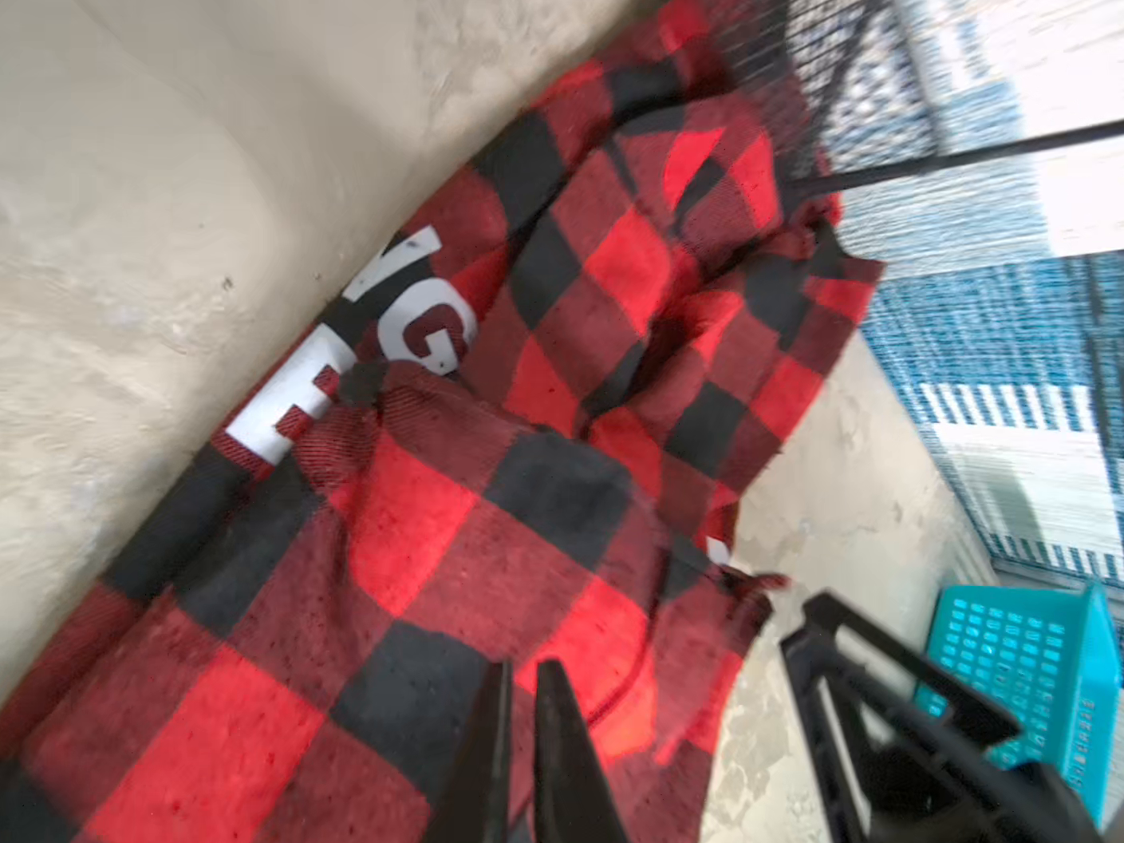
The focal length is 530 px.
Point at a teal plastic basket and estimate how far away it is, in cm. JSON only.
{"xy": [1021, 642], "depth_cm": 45.5}
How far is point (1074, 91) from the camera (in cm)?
24.7
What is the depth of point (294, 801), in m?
0.137
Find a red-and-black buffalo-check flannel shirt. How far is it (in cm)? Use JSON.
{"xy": [463, 522], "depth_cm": 13.8}
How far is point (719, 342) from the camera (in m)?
0.247
